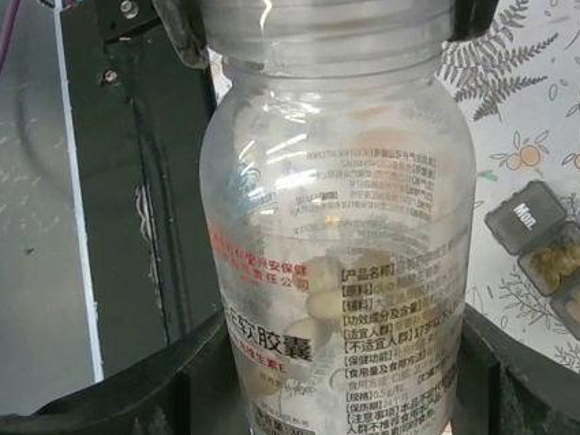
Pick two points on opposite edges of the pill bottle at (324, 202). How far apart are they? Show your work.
Actual size ≈ 4.7 cm
Opposite edges: (205, 206), (473, 197)
Apparent size = √((473 - 205)² + (206 - 197)²) = 268 px
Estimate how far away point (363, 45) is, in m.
0.073
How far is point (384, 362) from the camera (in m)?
0.094
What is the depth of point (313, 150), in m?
0.079
